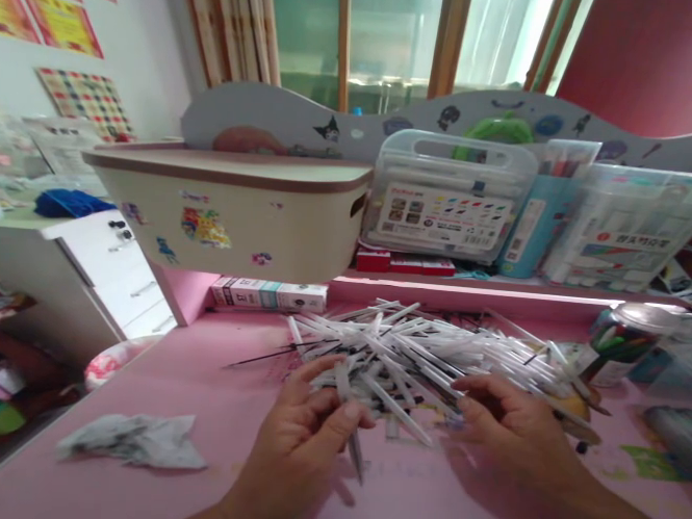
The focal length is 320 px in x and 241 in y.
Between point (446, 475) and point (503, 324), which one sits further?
point (503, 324)

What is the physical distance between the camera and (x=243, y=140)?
440mm

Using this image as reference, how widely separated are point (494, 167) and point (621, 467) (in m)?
0.414

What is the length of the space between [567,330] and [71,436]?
2.118ft

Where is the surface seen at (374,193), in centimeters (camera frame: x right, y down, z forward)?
(3.3, -9.2, 37.2)

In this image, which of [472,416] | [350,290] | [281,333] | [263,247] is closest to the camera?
[472,416]

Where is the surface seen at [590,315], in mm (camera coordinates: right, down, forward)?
(400, 122, 479)

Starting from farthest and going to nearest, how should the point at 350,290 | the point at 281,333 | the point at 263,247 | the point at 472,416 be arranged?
1. the point at 350,290
2. the point at 281,333
3. the point at 263,247
4. the point at 472,416

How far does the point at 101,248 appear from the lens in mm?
882

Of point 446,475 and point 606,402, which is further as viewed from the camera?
point 606,402

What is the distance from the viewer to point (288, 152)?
44.1cm

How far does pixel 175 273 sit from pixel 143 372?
6.48 inches

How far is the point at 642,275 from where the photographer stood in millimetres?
317

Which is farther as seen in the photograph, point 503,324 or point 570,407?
point 503,324

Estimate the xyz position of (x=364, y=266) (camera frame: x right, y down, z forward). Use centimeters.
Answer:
(2.3, 1.3, 37.8)

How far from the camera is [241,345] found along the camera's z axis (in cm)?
43.7

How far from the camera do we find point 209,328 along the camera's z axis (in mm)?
484

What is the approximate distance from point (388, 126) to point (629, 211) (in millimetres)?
282

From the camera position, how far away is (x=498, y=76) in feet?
9.494

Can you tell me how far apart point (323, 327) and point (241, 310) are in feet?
0.518

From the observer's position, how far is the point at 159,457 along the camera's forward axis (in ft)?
0.847

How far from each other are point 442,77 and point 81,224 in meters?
2.262

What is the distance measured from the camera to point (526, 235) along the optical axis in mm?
352
